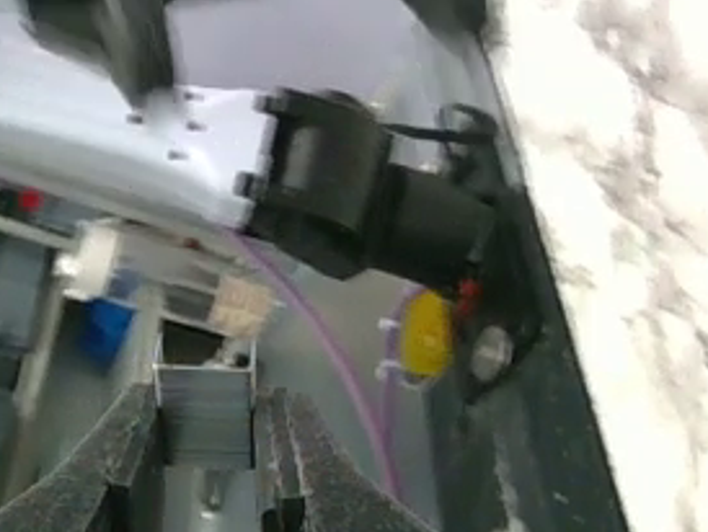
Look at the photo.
Q1. Answer this for the image: the staples at (205, 414) closer to the camera than the point at (301, 55)? True or false?
A1. True

Q2. Answer this for the image: the point at (489, 399) closer to the camera than the point at (368, 300)? True or false?
A2. True

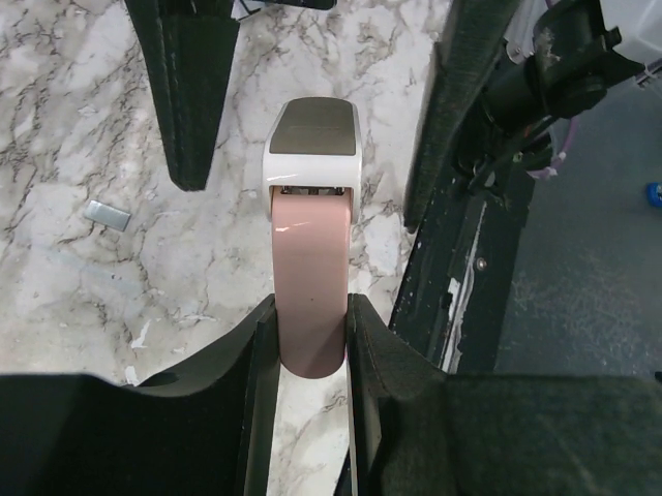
Q3. Answer this for the image: the point at (50, 22) closer to the camera than the stapler at (309, 257)? True or false?
A3. False

Q4. Answer this for the image: the point at (437, 293) closer to the camera than the staple strip at (109, 214)? True or false?
A4. False

